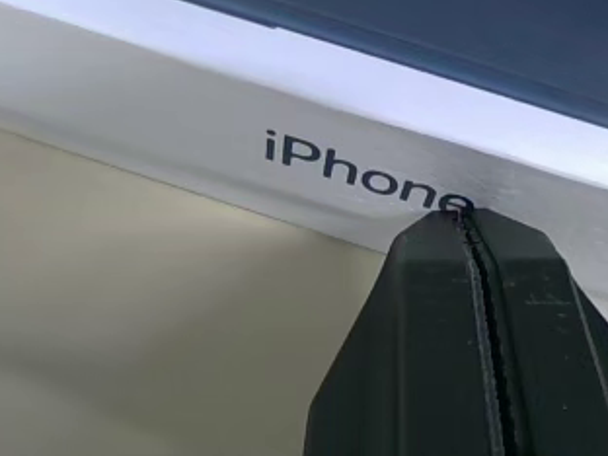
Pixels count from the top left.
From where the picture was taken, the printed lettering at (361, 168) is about 0.094 metres away.
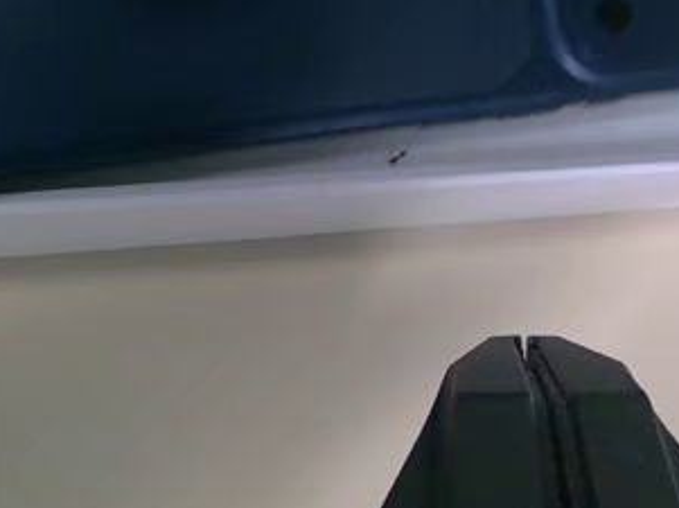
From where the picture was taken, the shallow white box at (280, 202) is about 0.134 metres away.
